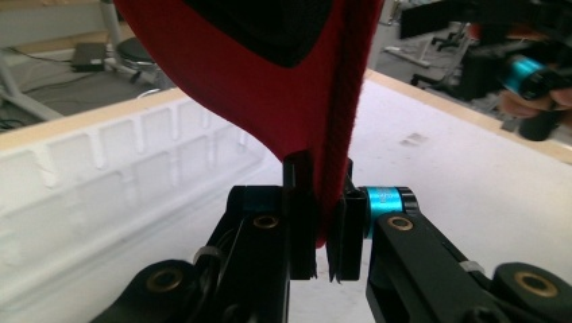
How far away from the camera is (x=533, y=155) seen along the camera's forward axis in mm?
443

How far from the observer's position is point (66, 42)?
186.5cm

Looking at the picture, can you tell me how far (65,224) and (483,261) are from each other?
0.355 meters

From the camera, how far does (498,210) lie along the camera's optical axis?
0.334 m

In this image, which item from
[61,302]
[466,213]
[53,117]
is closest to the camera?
[61,302]

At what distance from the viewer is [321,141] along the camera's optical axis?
7.8 cm

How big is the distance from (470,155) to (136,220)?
43.3 centimetres

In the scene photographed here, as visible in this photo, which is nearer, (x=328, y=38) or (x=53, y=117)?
(x=328, y=38)

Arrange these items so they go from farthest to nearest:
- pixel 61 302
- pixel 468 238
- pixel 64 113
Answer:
pixel 64 113 > pixel 468 238 > pixel 61 302

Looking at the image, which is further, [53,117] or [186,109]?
[53,117]

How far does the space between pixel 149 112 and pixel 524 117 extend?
0.318 metres

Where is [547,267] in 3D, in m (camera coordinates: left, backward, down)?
(-0.251, -0.280, 0.102)

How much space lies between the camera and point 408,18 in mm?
218

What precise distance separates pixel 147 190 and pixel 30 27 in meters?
1.724

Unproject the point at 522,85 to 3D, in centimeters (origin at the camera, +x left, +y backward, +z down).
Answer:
(-14.7, -18.1, -4.8)

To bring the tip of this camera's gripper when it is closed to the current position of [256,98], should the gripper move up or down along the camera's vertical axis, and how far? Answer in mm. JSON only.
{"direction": "up", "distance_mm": 30}

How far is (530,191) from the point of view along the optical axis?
0.370 metres

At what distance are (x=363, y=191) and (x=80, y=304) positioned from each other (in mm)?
225

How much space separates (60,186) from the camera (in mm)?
250

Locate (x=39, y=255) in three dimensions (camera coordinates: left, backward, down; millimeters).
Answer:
(175, -206, 66)

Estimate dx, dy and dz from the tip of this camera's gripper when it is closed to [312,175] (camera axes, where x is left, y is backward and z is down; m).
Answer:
(0.002, 0.025, -0.003)

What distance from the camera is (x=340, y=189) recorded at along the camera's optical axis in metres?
0.082

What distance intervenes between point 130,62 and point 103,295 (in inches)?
44.68

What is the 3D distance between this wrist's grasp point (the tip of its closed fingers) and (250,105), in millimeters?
38

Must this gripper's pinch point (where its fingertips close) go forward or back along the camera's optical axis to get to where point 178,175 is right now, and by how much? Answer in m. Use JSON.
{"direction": "forward", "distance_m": 0.150}

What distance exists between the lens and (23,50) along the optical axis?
1.939 metres

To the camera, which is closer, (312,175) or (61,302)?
(312,175)
